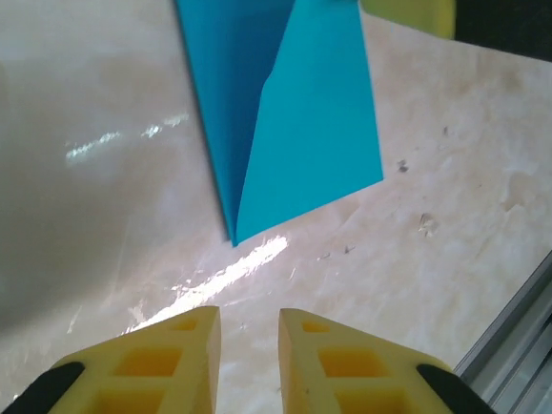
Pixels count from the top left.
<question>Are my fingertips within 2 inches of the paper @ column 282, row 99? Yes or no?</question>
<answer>no</answer>
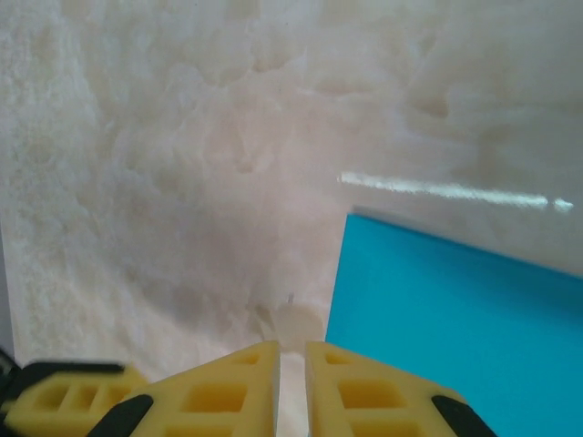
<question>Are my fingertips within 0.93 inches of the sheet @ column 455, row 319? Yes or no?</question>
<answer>no</answer>
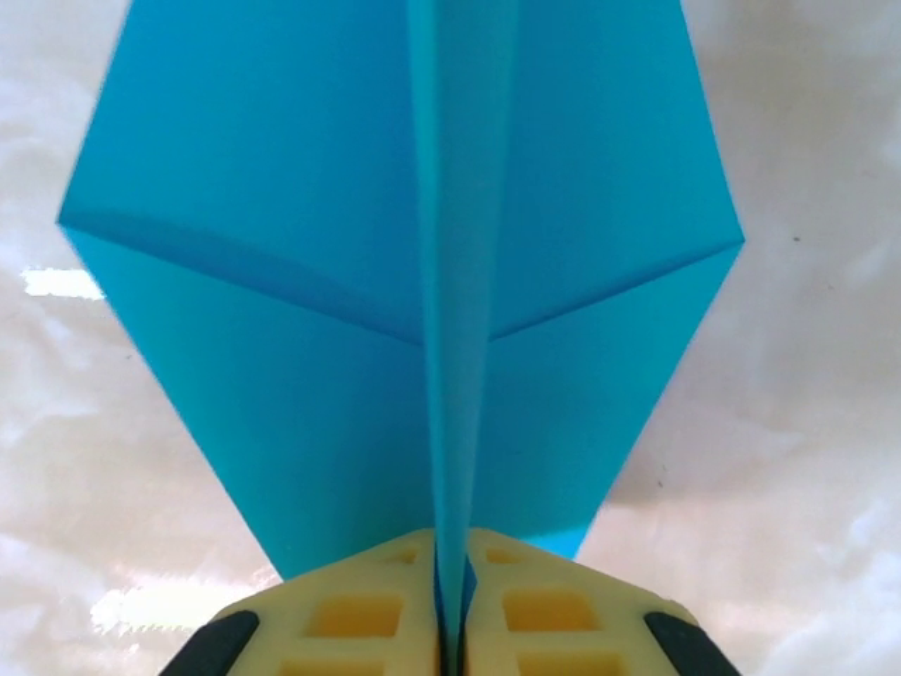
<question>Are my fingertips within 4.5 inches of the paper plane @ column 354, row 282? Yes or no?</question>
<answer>yes</answer>
